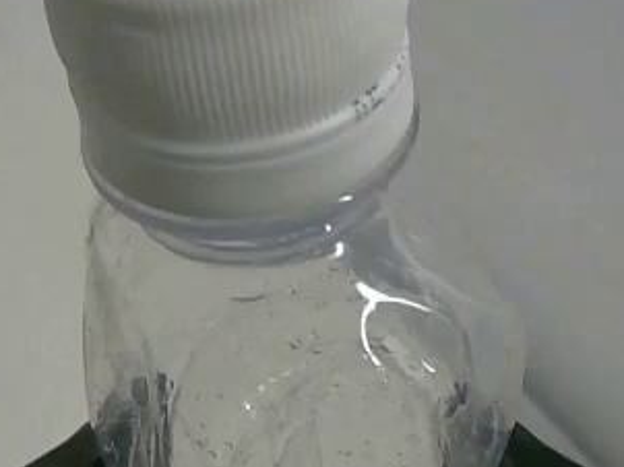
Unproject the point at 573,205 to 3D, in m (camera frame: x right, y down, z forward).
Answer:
(0.224, -0.024, 0.697)

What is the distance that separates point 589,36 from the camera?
62.3 centimetres

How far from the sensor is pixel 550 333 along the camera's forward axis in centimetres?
77.5

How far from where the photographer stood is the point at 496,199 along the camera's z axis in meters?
0.744

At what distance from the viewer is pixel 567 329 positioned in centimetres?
76.2

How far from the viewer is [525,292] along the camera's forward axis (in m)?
0.773

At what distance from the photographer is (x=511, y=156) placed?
0.715 metres

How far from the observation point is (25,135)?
0.687 m

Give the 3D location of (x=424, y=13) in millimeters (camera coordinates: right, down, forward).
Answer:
(96, -188, 705)

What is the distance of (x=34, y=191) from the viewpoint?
66.5cm

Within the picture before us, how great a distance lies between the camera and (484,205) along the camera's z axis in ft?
2.487

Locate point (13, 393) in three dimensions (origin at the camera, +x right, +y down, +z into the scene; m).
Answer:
(-0.214, 0.115, 0.579)
